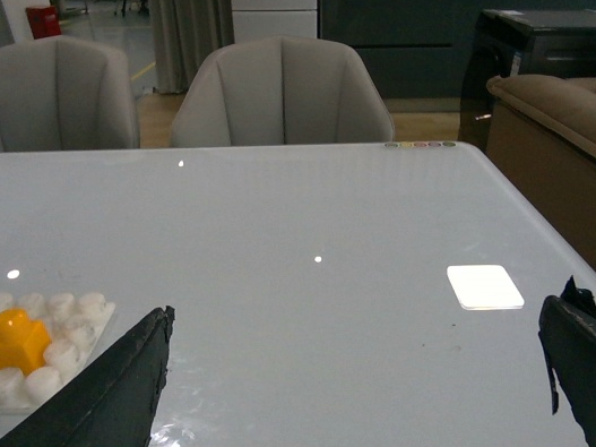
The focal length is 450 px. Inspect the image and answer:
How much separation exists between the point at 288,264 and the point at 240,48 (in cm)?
65.0

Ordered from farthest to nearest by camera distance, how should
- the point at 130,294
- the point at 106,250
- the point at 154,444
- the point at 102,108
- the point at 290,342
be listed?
1. the point at 102,108
2. the point at 106,250
3. the point at 130,294
4. the point at 290,342
5. the point at 154,444

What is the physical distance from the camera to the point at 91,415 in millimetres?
70

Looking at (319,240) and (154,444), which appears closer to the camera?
(154,444)

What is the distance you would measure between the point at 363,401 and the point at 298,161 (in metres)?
0.521

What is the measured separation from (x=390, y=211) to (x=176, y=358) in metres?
0.379

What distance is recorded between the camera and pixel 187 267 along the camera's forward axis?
55.8 cm

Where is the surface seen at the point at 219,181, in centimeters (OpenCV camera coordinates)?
(-13.3, -7.1, 76.6)

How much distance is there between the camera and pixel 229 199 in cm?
71.3

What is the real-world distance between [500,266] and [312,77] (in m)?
0.618

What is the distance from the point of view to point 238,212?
26.64 inches

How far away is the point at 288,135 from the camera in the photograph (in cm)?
102.4

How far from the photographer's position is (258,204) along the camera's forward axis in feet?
2.285

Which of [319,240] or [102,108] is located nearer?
[319,240]

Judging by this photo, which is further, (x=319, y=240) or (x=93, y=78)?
(x=93, y=78)

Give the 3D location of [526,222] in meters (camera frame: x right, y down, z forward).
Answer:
(0.324, -0.002, 0.637)

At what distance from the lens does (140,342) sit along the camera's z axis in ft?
0.280

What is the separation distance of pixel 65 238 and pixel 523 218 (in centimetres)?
64.7

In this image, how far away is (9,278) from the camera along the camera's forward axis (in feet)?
1.769

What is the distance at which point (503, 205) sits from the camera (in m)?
0.680

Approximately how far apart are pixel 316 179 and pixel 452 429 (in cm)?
47.9

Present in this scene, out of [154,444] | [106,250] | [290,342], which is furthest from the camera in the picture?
[106,250]

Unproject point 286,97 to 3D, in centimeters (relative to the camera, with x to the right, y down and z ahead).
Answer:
(-2.6, -28.3, 100.5)
